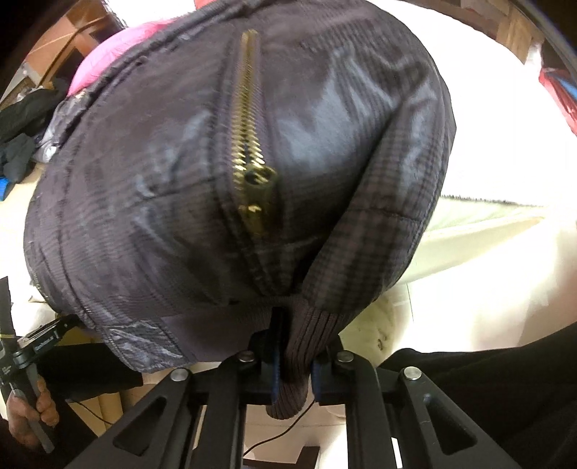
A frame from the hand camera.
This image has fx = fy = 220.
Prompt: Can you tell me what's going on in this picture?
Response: Black gripper jaws are pinching the ribbed end of a dark jacket's sleeve, with the jacket draped over a white surface.

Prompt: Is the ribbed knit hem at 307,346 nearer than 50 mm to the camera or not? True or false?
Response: false

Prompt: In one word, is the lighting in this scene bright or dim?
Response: Bright

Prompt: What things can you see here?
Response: A dark jacket with a brass-coloured zipper, black gripper jaws, a white surface, a pale tiled floor, a cable, and part of another black device with a hand on it.

